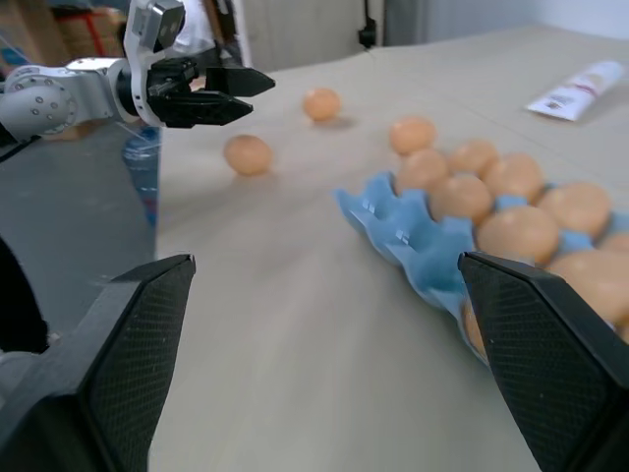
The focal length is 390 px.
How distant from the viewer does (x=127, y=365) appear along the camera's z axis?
64 millimetres

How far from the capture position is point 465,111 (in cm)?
51.3

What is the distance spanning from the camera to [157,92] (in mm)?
342

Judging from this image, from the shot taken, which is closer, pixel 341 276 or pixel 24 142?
pixel 341 276

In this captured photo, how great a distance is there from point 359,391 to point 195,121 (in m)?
0.29

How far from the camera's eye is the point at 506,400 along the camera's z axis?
8.2 cm

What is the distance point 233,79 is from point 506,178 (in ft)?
0.95

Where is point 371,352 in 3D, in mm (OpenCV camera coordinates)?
(35, 69, 230)

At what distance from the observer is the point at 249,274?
11.72 inches

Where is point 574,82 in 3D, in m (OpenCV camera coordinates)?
(0.338, -0.200, 0.499)

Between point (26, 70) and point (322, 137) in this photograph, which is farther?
point (322, 137)

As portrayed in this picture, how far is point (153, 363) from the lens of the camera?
0.07 meters

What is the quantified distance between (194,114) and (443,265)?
0.27 meters

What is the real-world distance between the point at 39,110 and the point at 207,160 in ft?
0.56

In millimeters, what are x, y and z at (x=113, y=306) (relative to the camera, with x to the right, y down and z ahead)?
(-35, 12, 68)

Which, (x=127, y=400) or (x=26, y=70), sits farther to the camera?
(x=26, y=70)

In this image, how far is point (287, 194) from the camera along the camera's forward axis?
39.1cm

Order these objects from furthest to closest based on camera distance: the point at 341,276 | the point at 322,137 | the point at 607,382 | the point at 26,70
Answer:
the point at 322,137, the point at 26,70, the point at 341,276, the point at 607,382

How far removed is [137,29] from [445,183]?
29.3cm

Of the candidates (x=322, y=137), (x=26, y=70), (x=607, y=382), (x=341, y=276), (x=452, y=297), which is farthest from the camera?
(x=322, y=137)

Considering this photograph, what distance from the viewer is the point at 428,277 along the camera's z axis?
25.5 centimetres

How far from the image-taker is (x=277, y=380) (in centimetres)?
22.3

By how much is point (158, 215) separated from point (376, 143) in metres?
0.26
